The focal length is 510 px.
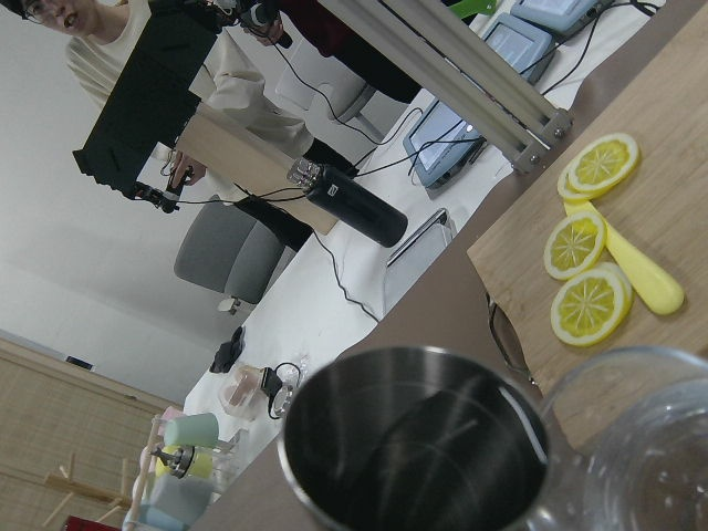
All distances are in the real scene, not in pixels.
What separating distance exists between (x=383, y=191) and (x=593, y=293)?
756 millimetres

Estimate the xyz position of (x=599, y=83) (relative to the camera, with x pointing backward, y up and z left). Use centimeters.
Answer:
(-50.5, 18.2, -24.0)

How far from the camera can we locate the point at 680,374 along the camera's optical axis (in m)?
0.14

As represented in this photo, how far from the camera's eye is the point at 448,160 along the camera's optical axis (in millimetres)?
859

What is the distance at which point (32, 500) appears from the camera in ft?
5.33

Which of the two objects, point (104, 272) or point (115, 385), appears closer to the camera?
point (115, 385)

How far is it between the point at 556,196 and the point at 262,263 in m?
2.05

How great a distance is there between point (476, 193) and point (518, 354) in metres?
0.42

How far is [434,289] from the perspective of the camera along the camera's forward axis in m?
0.58

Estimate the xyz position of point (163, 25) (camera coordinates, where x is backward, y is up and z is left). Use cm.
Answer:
(-95.1, 44.9, 35.5)

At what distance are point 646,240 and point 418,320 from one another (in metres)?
0.26

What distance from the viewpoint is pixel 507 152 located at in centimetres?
51.6

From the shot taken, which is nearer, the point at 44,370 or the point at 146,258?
the point at 44,370

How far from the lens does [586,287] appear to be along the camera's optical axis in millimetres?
378

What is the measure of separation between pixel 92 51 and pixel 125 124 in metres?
0.66

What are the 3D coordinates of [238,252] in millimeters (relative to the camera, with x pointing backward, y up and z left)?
(-2423, 74, 547)

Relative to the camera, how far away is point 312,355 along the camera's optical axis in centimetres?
100.2

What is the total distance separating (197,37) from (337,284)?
1.807 ft

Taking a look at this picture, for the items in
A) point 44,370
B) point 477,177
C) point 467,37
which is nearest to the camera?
point 467,37

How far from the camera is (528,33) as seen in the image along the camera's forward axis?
821 mm

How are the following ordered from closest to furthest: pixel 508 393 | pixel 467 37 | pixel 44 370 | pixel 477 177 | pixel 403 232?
pixel 508 393 → pixel 467 37 → pixel 477 177 → pixel 403 232 → pixel 44 370

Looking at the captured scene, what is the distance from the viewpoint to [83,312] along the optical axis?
2671 mm

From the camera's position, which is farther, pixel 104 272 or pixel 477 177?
pixel 104 272
